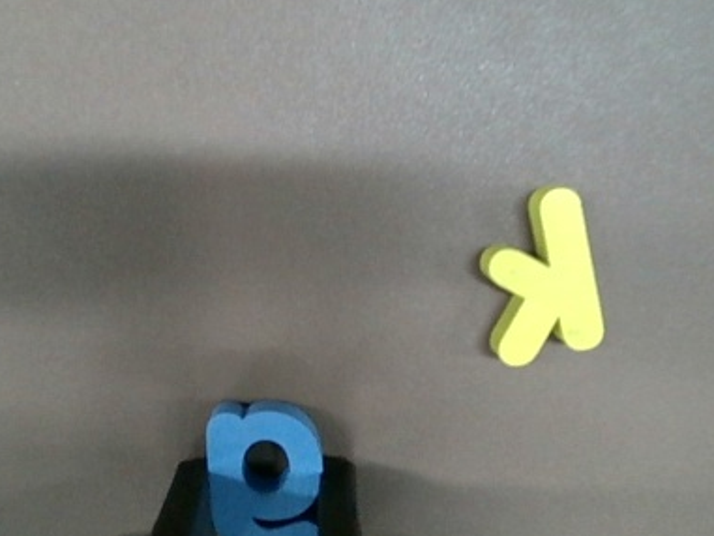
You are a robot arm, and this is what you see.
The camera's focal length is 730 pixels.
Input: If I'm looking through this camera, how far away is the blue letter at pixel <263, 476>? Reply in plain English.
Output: The camera sees the blue letter at pixel <263, 476> at a depth of 0.153 m.
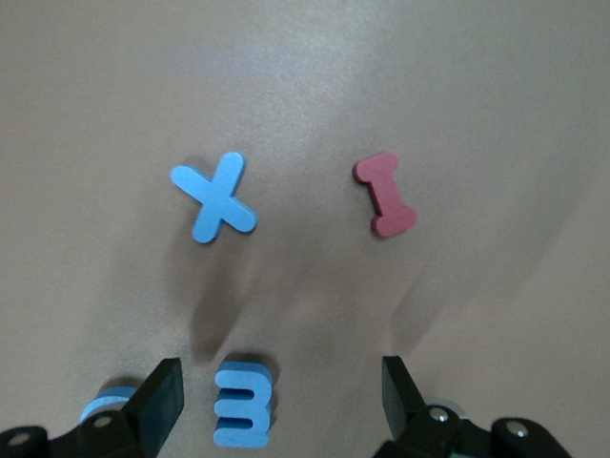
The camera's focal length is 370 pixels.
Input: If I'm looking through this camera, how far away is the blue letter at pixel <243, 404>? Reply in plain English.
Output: The camera sees the blue letter at pixel <243, 404> at a depth of 0.158 m.
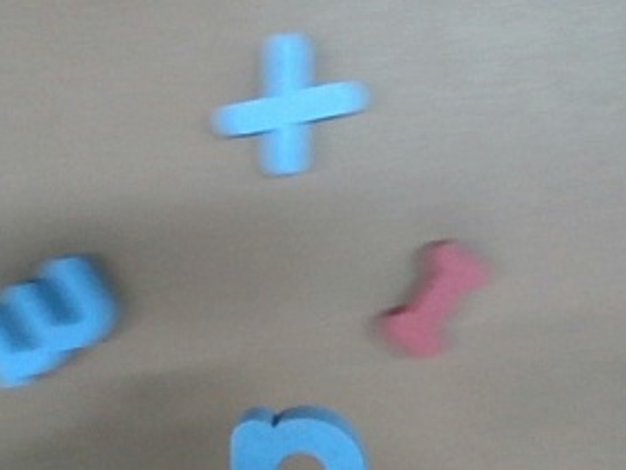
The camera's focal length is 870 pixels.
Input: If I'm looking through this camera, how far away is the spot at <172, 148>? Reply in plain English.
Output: The camera sees the spot at <172, 148> at a depth of 0.240 m.
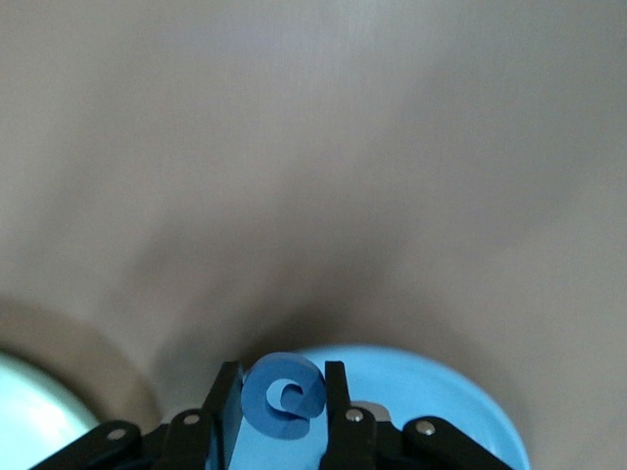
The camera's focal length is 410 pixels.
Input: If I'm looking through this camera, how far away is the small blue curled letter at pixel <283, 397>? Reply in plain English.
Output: The camera sees the small blue curled letter at pixel <283, 397> at a depth of 0.147 m.
